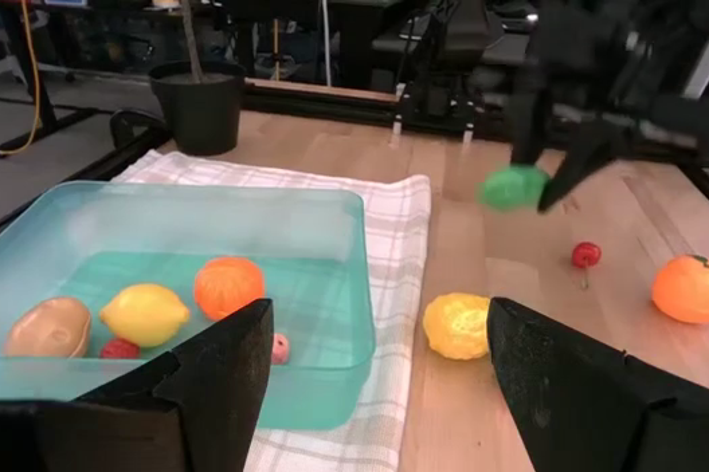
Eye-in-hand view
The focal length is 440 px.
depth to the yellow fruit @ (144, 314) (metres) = 0.28
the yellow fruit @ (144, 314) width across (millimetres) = 42
